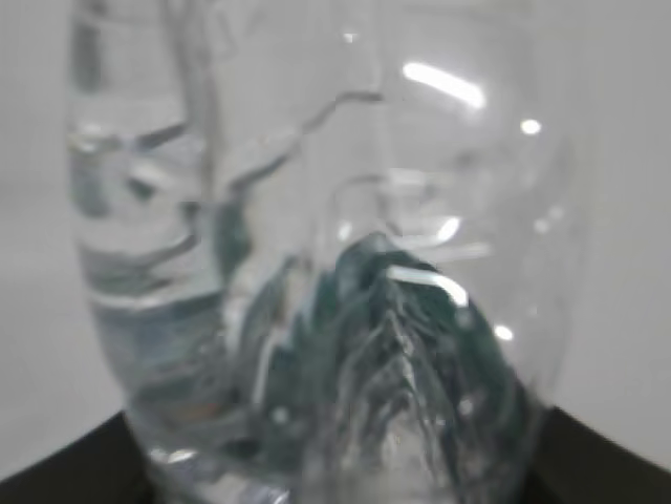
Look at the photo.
Q1. Estimate how far the point at column 28, row 284 lies from the point at column 36, row 338 in the physical scene. [mm] Number only.
A1. 25

Q2. which one closer to camera, the point at column 28, row 284 or the point at column 537, row 421?
A2. point at column 537, row 421

Q3. Tell me how far it is between the point at column 543, row 455 and the point at column 14, row 435. [mm] Number only.
A3. 230

Q4. how far is the point at column 5, row 299 from the point at column 287, row 35 in real life
[mm] Number only.
A4. 222

